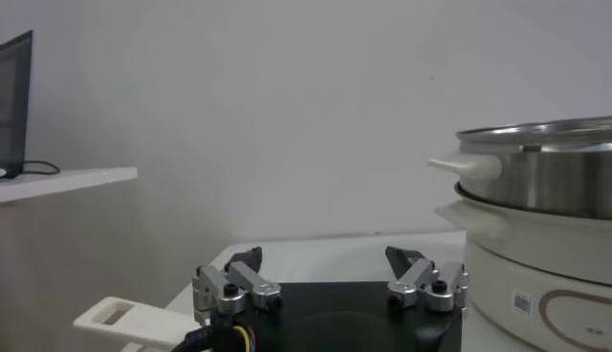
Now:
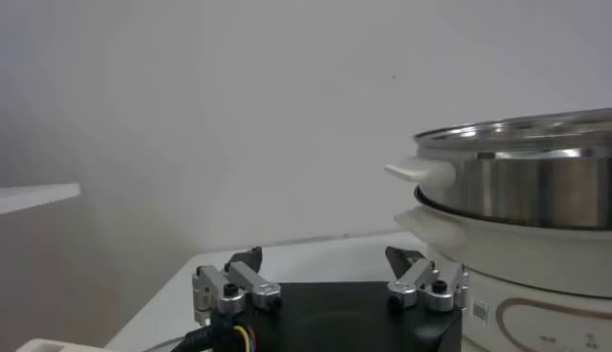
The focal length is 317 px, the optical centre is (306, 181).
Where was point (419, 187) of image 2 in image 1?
[459, 183]
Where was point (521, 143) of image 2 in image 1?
[569, 137]
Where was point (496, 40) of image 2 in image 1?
[540, 44]
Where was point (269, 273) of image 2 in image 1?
[304, 264]
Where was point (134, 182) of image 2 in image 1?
[179, 173]
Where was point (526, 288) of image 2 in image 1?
[570, 280]
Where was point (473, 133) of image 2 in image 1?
[515, 134]
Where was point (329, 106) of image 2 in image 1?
[367, 107]
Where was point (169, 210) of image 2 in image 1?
[210, 202]
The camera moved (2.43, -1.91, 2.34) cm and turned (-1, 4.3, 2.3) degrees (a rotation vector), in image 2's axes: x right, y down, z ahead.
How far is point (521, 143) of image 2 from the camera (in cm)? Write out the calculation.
Same point in image 1: (569, 137)
Lens distortion: small
Corrected for the turn = (569, 137) rotated by (1, -4.3, -2.3) degrees = (530, 124)
Parallax in y = 124 − 143 = -19 px
Pixels from centre = 124 − 181 = -57 px
Depth = (focal length × move down − pixels from centre × move ahead) / parallax = (317 × (-1.91) − (-57) × 2.34) / (-19) = (-605.47 − (-133.38)) / (-19) = -472.09 / (-19) = 24.8 cm
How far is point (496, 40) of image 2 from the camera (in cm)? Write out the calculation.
Same point in image 1: (540, 44)
Lens distortion: small
Corrected for the turn = (540, 44) rotated by (1, -4.3, -2.3) degrees = (501, 36)
Parallax in x = 501 − 496 = 5 px, too small to triangulate
Depth ≈ 59.6 cm
